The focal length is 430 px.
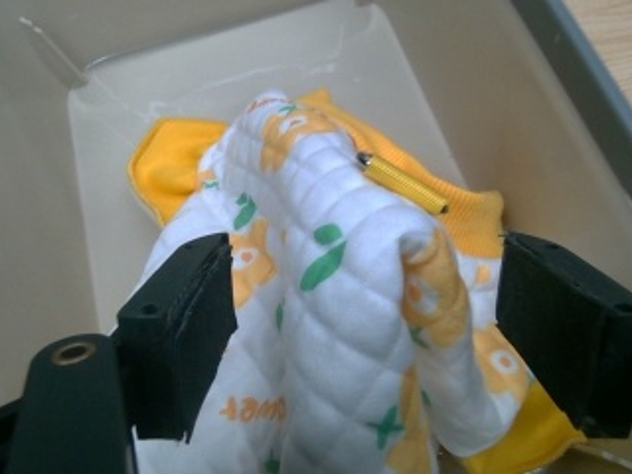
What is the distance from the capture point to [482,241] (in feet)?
0.478

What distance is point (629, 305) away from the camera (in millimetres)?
66

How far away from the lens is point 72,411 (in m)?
0.051

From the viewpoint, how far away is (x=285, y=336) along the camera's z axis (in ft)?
0.301

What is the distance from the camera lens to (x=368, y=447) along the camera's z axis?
7.8cm

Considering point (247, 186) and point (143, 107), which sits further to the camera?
point (143, 107)

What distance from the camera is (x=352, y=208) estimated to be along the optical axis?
0.088 metres

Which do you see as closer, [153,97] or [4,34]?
[4,34]

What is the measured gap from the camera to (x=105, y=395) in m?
0.054

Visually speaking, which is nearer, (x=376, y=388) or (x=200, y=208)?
(x=376, y=388)

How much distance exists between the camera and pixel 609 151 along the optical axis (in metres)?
0.112

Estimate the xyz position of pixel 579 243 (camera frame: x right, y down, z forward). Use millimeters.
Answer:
(82, 2, 131)

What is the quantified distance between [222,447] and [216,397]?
0.012 m

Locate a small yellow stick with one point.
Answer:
(403,182)

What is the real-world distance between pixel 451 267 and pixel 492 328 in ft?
0.229

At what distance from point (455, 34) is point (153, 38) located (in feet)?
0.499

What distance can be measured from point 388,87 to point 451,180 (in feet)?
0.192

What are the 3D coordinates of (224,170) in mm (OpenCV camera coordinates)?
(-35, -25, 165)
